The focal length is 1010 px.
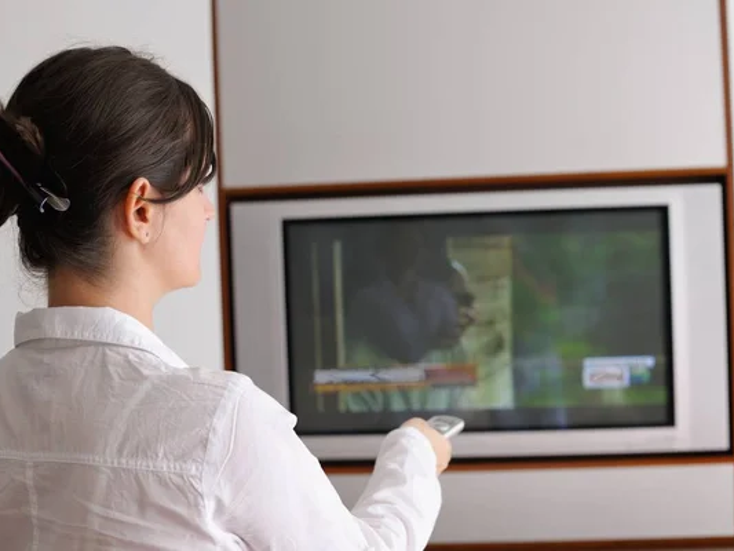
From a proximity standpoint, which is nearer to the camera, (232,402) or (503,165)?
(232,402)

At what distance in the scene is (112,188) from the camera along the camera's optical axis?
2.55ft

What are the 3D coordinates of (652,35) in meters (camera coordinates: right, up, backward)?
(0.61, 0.51, -2.16)

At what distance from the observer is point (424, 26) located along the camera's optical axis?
218cm

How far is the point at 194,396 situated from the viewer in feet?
2.33

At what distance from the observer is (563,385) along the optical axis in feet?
7.23

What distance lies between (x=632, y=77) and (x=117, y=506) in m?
1.73

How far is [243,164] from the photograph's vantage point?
221 centimetres

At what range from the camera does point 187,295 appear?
1.73m

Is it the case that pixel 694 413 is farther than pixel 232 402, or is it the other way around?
pixel 694 413

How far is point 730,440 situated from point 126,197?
5.69ft

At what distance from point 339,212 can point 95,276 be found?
1418 millimetres

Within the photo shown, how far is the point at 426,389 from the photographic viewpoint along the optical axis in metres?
2.22

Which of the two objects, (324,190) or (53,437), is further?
(324,190)

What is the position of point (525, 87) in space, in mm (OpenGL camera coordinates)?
(341, 405, -2171)

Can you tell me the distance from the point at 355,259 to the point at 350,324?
0.14 meters

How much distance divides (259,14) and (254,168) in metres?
0.34

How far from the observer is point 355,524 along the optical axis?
0.80 metres

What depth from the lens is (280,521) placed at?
73cm

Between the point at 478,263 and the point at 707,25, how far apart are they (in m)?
0.70

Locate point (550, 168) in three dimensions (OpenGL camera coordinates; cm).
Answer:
(39, 23, -217)
